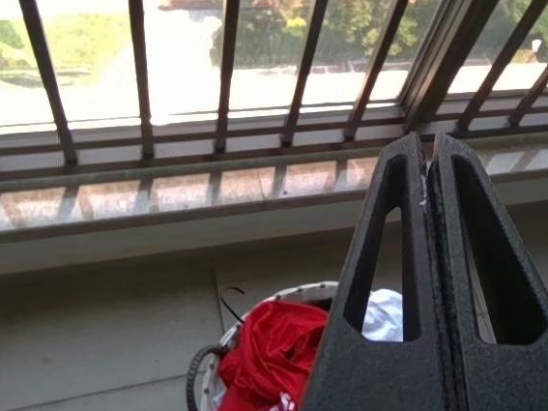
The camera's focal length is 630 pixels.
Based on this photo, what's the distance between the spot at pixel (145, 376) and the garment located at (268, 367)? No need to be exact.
Roughly 0.5m.

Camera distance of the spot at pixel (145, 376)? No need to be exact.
Its depth is about 1.4m.

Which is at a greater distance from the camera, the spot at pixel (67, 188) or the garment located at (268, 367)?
The spot at pixel (67, 188) is further.

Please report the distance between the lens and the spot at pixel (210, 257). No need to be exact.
1.5m or so.

